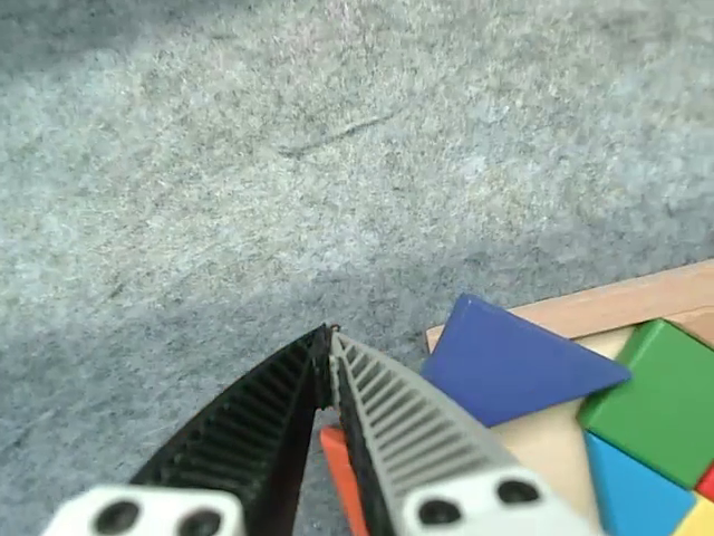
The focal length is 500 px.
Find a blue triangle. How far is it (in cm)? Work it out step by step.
Location: (504, 367)
Opposite edges: (502, 421), (545, 331)
Apparent size = √((545 − 502)² + (421 − 331)²) = 100 px
True size ≈ 2.6 cm
Depth = focal length × true size ÷ apparent size = 500 × 2.6 ÷ 100 = 13.0 cm
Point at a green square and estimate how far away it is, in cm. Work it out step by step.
Location: (655, 415)
Opposite edges: (633, 456), (701, 344)
Apparent size = √((701 − 633)² + (456 − 344)²) = 131 px
True size ≈ 3.4 cm
Depth = focal length × true size ÷ apparent size = 500 × 3.4 ÷ 131 = 13.0 cm
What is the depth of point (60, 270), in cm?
14.7
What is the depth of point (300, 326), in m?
0.145
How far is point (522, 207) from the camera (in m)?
0.139
